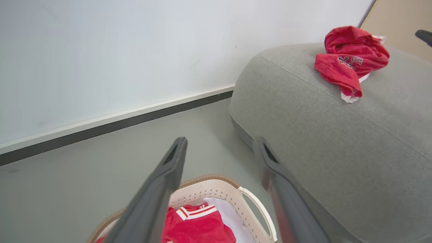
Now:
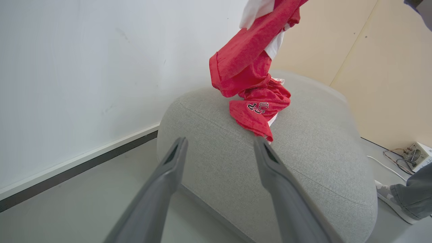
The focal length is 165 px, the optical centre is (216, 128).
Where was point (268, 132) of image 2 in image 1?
[357, 87]
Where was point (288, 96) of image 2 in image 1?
[387, 56]
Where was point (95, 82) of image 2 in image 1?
[189, 37]
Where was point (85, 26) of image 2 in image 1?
out of view
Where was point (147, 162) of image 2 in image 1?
[217, 116]
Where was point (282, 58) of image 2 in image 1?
[379, 27]
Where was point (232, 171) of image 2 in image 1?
[307, 124]
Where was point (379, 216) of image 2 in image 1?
out of view
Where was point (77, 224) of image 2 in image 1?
[165, 150]
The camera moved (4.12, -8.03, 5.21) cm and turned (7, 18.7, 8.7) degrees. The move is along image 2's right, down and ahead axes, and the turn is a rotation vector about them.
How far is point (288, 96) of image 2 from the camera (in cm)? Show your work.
Match in image 1: (387, 56)
Lens distortion: too large to triangulate
Estimated depth ~ 45.6 cm
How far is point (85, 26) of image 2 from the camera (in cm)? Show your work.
Match in image 1: out of view, so can't triangulate
Estimated depth ~ 37.9 cm
